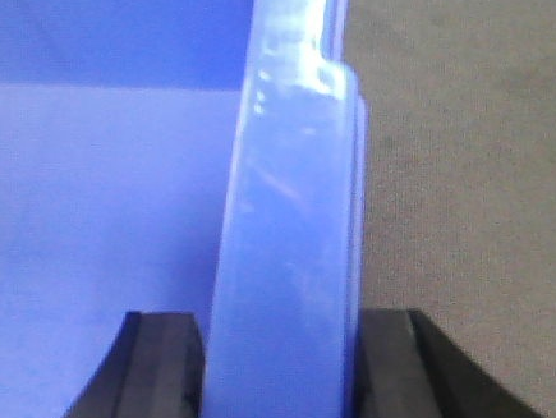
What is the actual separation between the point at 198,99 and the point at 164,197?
0.055 meters

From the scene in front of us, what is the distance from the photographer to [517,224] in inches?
17.59

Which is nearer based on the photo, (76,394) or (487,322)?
(76,394)

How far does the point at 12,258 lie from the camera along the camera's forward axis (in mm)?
294

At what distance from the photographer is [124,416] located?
3.40 inches

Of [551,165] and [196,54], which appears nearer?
[196,54]

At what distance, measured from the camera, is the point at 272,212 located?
105mm

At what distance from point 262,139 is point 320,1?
3.1 centimetres

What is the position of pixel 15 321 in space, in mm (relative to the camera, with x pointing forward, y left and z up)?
(283, 116, -50)

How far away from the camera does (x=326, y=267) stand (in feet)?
0.334

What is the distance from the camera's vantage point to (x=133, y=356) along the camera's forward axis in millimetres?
99

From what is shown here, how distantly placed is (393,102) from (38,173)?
289 millimetres

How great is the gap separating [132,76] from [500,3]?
0.378 metres

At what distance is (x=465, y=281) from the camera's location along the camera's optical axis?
16.84 inches

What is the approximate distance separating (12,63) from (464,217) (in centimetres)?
30.8

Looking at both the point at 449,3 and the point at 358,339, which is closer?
the point at 358,339

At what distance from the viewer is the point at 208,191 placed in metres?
0.300

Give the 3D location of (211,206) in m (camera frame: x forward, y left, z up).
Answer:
(0.298, 0.031, 0.001)

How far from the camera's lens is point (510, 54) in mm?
523

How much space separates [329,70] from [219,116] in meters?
0.206

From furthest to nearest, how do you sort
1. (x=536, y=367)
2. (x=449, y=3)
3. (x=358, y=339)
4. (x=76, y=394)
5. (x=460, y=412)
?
(x=449, y=3) > (x=536, y=367) > (x=76, y=394) > (x=358, y=339) > (x=460, y=412)

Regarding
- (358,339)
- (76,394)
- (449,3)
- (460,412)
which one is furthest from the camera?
(449,3)

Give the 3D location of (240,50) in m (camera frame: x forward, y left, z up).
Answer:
(0.286, 0.017, 0.072)
